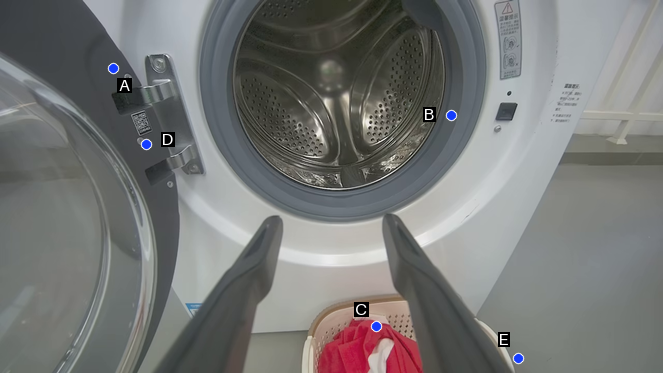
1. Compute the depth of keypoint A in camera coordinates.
20.6 cm.
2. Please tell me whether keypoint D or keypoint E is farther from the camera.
Keypoint E.
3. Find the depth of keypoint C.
35.1 cm.
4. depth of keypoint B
31.6 cm.
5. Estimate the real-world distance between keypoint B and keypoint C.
29.9 cm.
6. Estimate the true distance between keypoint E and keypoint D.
69.5 cm.
